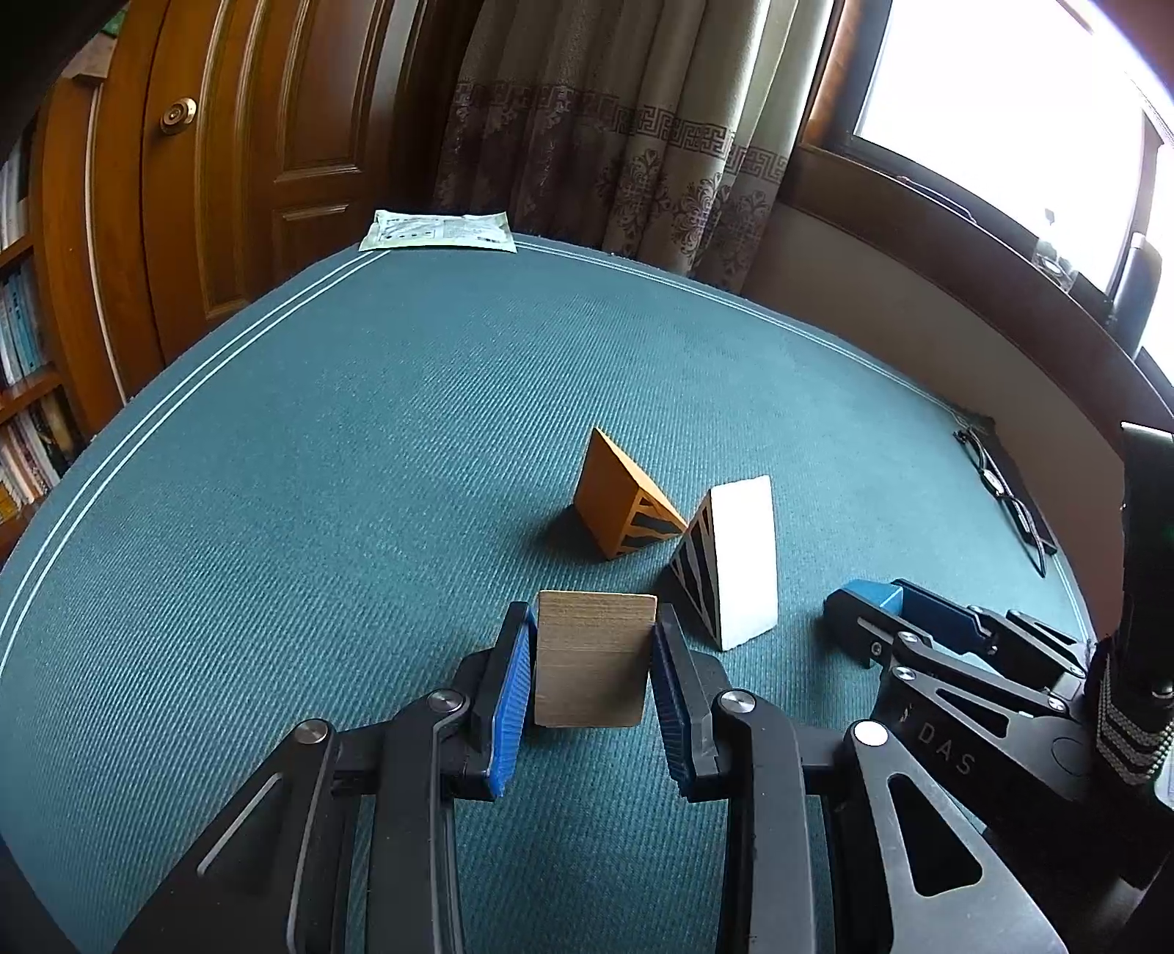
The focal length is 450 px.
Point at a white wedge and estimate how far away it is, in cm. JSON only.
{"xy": [737, 561], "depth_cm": 14.7}
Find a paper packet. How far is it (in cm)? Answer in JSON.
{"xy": [436, 232], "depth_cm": 35.8}
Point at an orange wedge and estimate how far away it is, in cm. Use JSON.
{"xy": [615, 495], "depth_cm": 15.0}
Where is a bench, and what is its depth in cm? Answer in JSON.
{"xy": [367, 477], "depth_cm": 16.6}
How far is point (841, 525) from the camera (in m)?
0.212
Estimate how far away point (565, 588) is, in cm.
15.3
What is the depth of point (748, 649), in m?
0.151
